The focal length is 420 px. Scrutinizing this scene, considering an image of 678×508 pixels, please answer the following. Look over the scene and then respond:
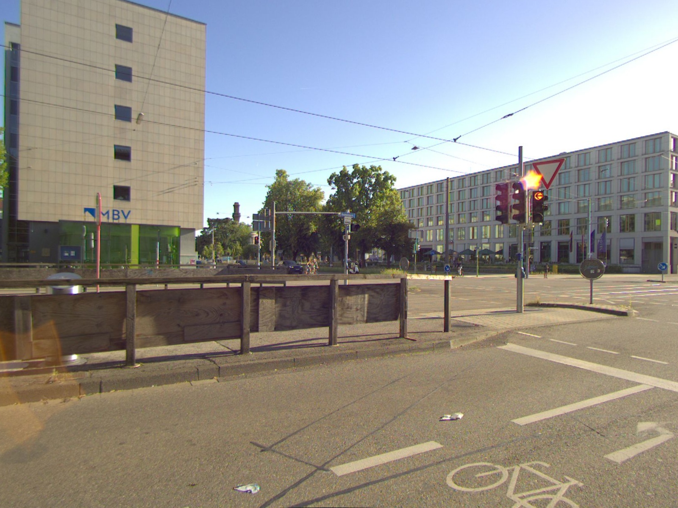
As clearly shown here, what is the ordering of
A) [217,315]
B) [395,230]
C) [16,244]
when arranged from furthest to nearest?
[395,230], [16,244], [217,315]

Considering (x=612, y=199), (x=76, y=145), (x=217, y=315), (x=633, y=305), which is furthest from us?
(x=612, y=199)

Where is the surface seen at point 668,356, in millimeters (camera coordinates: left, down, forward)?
(-5168, 1555, 6649)

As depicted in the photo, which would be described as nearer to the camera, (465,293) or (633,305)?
(633,305)

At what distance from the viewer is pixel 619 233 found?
3008 inches

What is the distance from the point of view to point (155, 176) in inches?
1449

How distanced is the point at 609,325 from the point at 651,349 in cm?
231

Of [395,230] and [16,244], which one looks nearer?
[16,244]

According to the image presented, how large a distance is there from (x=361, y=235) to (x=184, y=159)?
30862 millimetres

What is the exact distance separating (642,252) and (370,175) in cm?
4949

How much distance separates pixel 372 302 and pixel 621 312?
8560 millimetres

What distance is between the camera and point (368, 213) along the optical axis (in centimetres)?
6266

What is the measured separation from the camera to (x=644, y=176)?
73.6 metres

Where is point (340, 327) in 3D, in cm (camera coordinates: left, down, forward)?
(-2, 136, 809)

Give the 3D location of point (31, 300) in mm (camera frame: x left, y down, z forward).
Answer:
(3356, 485, 4481)

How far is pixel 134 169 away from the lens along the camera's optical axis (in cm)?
3591

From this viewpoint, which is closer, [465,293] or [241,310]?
[241,310]

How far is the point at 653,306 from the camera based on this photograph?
13085 millimetres

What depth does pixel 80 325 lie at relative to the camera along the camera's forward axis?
4724 mm

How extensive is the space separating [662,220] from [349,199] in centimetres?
5270

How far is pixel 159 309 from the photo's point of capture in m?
5.18

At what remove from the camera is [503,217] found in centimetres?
1145

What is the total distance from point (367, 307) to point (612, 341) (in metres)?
4.60
